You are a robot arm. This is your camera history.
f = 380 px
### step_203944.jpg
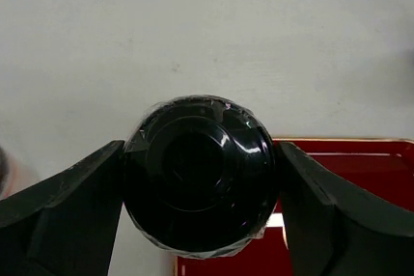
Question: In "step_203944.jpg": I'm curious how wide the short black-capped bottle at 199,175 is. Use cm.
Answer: Around 5.4 cm

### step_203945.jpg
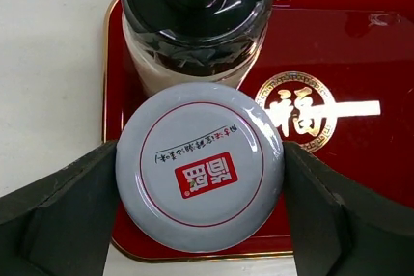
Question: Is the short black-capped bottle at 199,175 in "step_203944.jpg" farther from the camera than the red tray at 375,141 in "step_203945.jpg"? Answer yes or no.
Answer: No

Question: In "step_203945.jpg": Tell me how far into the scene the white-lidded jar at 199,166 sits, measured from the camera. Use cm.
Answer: Around 12.5 cm

